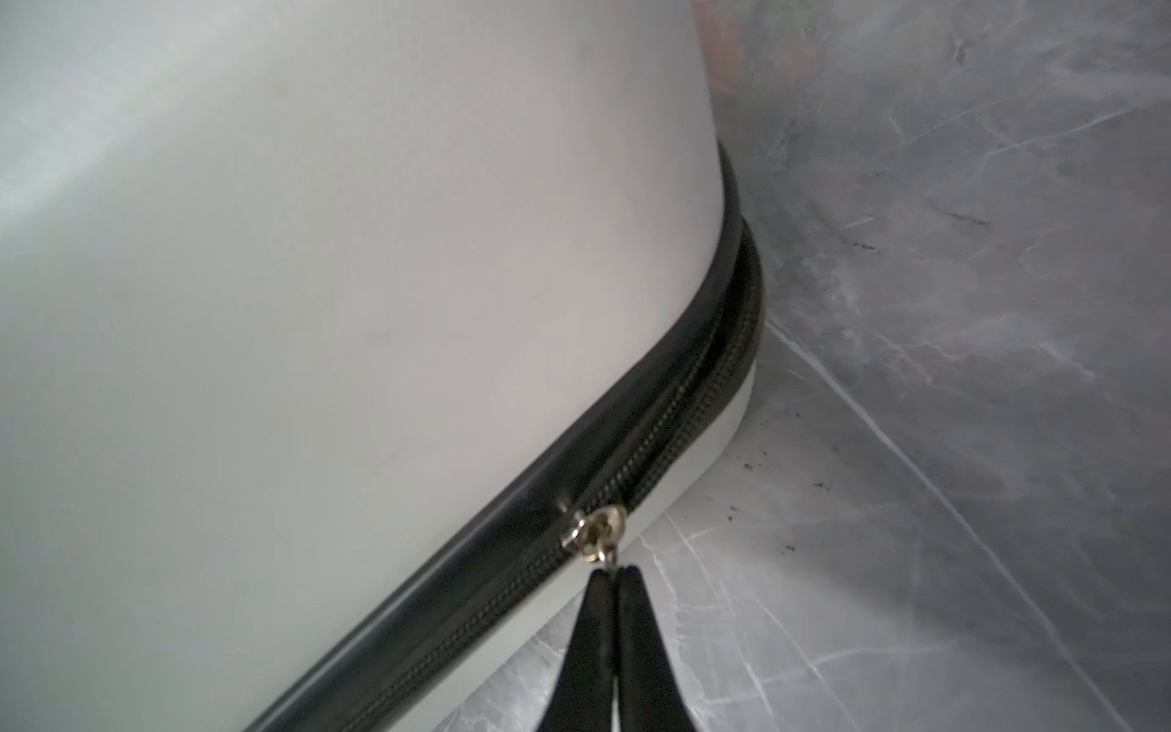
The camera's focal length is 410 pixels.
The slider won't move. To reach it, does the luggage go up or down in the image?

down

Where is the luggage relative to the slider in the image, left or right?

left

What depth direction, closer to the camera or farther from it, takes the luggage to the slider?

farther

Does the slider exceed the width that fits between gripper fingers opened to 0.025 m? Answer yes or no.

No

